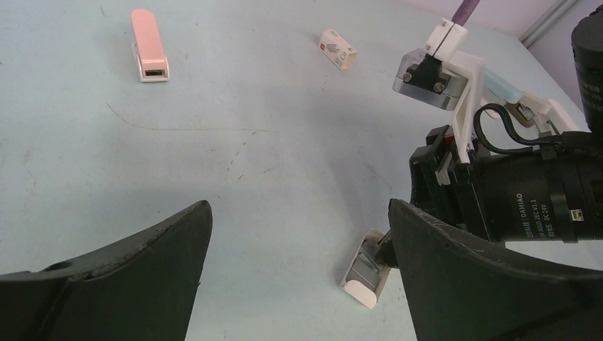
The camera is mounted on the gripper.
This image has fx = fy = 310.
In 3D, how far are the fingertips from the pink stapler? Give it in m. Use a full sentence. -> The distance from the fingertips to the pink stapler is 0.246 meters.
